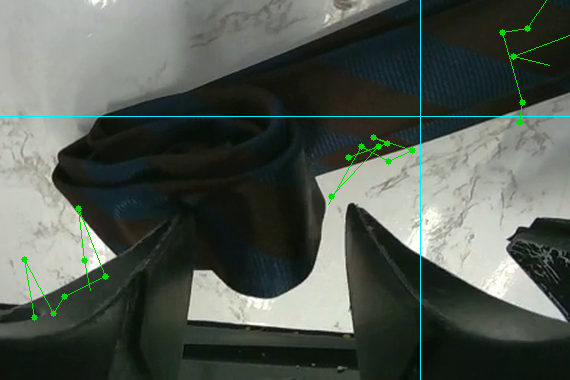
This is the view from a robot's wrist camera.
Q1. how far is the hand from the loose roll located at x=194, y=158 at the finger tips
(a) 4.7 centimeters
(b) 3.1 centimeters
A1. (b)

